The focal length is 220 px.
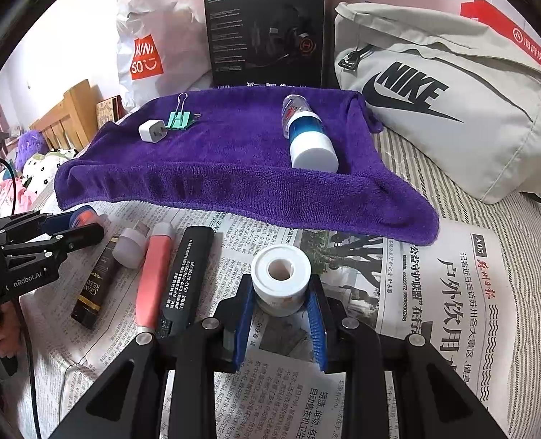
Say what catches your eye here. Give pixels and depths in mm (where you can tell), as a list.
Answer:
- white tape roll (280, 281)
- purple towel (239, 168): 140 mm

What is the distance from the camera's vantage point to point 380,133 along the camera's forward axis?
0.821ft

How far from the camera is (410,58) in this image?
17.3cm

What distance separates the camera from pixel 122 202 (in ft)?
0.62

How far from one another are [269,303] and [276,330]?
0.82 inches

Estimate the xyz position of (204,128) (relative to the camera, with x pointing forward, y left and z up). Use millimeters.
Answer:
(264, 87, 120)

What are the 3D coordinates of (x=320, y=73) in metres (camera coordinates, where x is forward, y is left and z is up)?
(0.299, -0.079, 0.240)

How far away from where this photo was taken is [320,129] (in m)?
0.17

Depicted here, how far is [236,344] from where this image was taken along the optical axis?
0.07 meters

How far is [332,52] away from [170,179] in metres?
0.33

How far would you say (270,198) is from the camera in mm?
144

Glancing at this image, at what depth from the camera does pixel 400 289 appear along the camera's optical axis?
0.11m

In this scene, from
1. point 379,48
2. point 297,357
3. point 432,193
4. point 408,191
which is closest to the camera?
point 297,357

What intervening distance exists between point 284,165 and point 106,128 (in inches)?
10.30

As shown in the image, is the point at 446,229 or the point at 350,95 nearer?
the point at 446,229

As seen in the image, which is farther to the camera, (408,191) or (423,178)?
(423,178)

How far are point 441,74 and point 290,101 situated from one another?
179 mm

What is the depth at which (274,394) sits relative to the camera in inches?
3.29
